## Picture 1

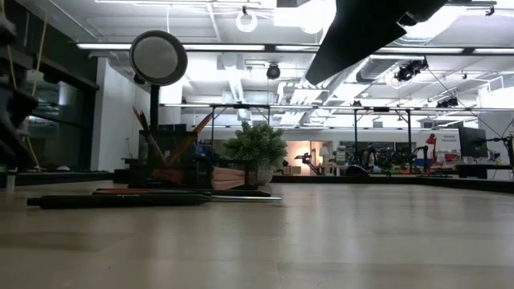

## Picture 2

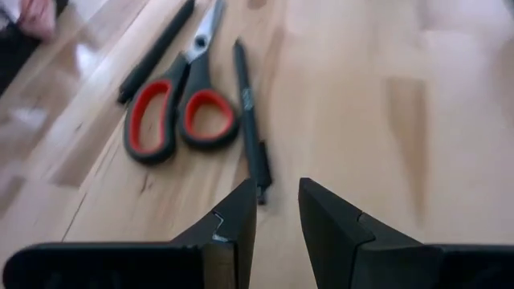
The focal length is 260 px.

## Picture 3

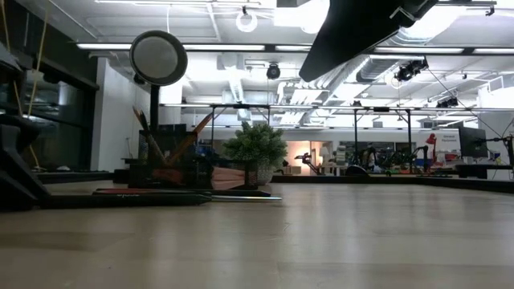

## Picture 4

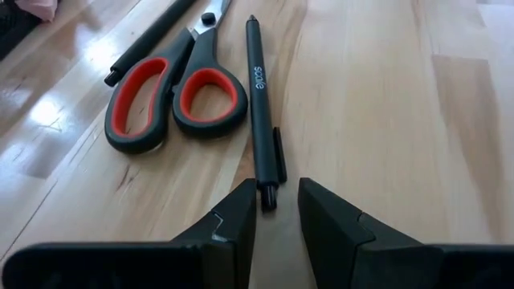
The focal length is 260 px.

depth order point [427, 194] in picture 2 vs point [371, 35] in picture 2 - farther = point [371, 35] in picture 2
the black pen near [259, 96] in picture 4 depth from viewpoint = 13.6 centimeters
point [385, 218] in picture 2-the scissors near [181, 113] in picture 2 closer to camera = point [385, 218] in picture 2
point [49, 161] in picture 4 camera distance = 12.8 centimeters
